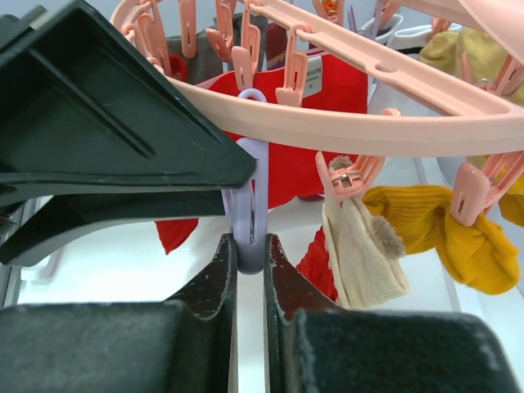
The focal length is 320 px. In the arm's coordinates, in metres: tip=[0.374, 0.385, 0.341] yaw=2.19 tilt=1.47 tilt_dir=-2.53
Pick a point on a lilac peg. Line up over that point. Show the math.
Lilac peg: at (248, 209)
Spot straight below the gripper: (253, 242)
Error right in the image ≈ -0.004 m
Error up in the image ≈ 0.007 m
Image right, in the arm's axes = (cos(yaw), sin(yaw)) = (cos(2.19), sin(2.19)) = (-0.580, 0.814)
Image up, in the arm's axes = (-sin(yaw), cos(yaw)) = (-0.814, -0.580)
Move = error right × image right + error up × image up = -0.004 × (-0.580, 0.814) + 0.007 × (-0.814, -0.580) = (-0.003, -0.007) m
Target = tip + move = (0.374, 0.385) + (-0.003, -0.007) = (0.371, 0.378) m
Length of the move = √((-0.003)² + (-0.007)²) = 0.008 m
Lined up before the move (within 0.02 m)? 0.008 < 0.02, so yes
